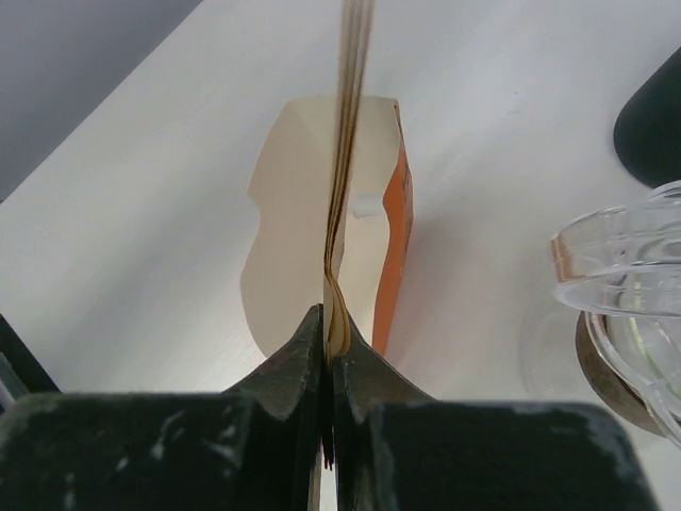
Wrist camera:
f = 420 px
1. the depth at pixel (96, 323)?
13.2 inches
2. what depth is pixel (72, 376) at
12.7 inches
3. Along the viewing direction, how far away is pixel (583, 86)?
12.5 inches
